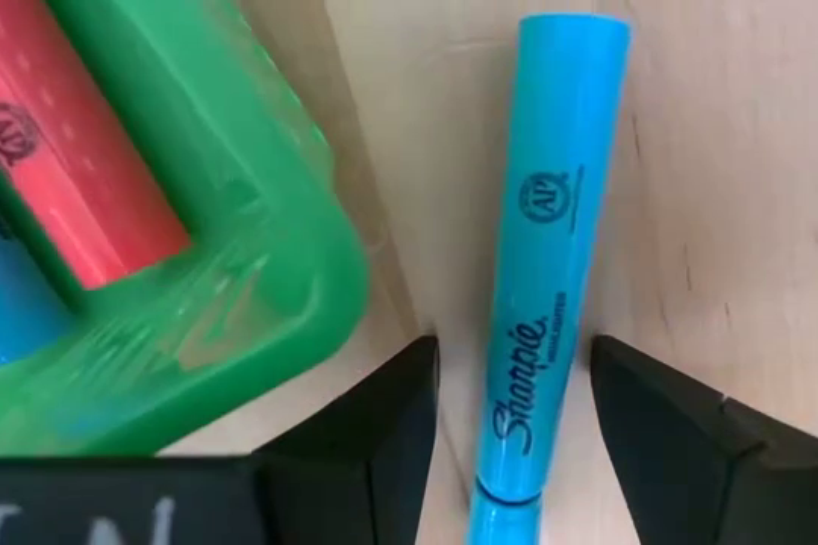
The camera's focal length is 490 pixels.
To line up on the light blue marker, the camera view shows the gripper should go up.
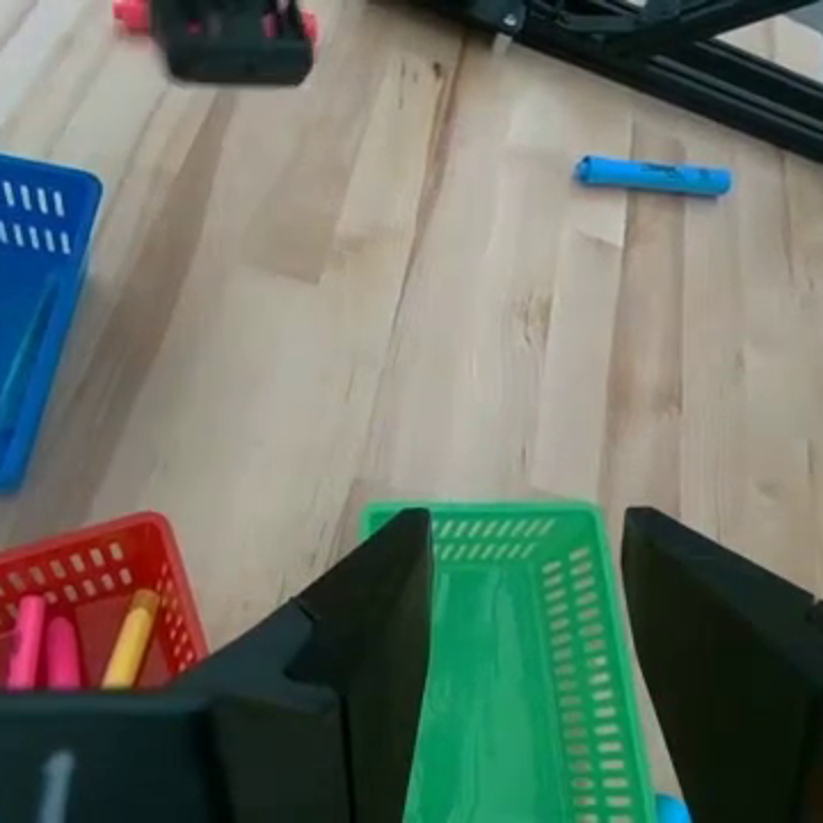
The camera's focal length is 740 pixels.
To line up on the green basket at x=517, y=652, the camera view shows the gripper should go down.
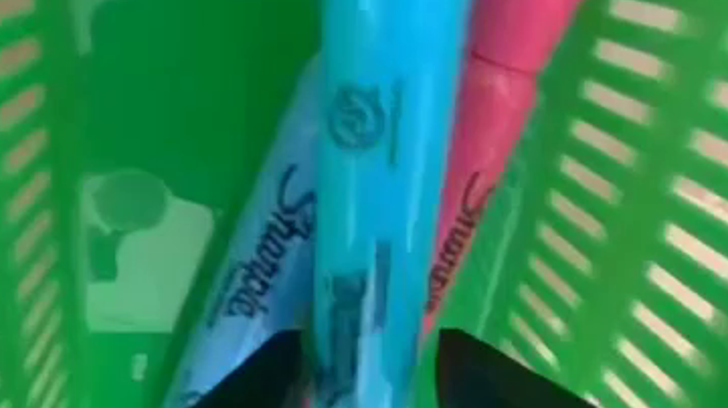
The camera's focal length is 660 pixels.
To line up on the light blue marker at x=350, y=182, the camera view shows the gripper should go up.
